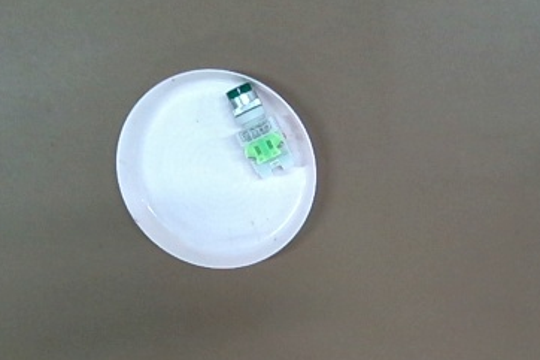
<question>would the white plate be more than 0.44 meters across
Write 1 for yes and 0 for no.</question>
<answer>0</answer>
<question>Estimate how far from the lens the white plate is. Roughly is fine.</question>
<answer>0.56 meters</answer>
